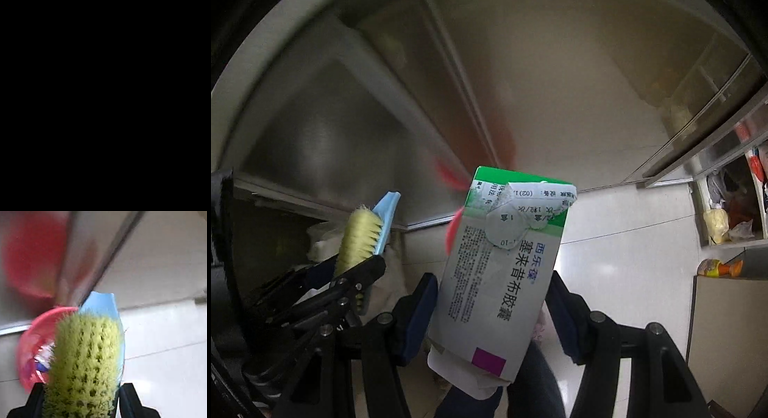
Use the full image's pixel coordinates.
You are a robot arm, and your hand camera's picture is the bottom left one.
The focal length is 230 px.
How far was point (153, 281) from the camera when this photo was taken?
488 mm

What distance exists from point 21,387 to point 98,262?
477 millimetres

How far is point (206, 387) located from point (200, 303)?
0.333 meters

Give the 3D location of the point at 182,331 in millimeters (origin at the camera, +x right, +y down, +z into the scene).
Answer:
(294, 61, 813)

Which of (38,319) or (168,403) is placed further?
(168,403)

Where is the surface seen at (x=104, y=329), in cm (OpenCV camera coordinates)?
(0.0, 0.7, 10.4)

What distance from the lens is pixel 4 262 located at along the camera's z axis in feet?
0.812

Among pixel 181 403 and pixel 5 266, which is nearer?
pixel 5 266

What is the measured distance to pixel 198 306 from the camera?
862mm

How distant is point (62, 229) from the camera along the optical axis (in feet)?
0.701

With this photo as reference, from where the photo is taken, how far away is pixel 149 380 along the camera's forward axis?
0.733m

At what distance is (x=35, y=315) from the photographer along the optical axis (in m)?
0.542

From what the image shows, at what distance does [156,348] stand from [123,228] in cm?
59.1

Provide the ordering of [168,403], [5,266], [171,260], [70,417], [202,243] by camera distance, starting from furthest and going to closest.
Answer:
[168,403] > [171,260] > [202,243] > [5,266] > [70,417]

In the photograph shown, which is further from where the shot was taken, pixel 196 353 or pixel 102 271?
pixel 196 353

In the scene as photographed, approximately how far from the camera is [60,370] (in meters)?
0.096

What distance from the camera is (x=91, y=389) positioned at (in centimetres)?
9.3

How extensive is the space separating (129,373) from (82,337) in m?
0.650

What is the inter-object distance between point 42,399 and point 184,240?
0.959 ft

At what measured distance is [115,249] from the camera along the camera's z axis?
293mm

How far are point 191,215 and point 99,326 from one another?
204 mm

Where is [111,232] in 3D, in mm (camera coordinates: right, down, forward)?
(10, -92, 243)

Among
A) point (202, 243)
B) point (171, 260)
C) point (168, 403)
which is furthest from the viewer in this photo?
point (168, 403)
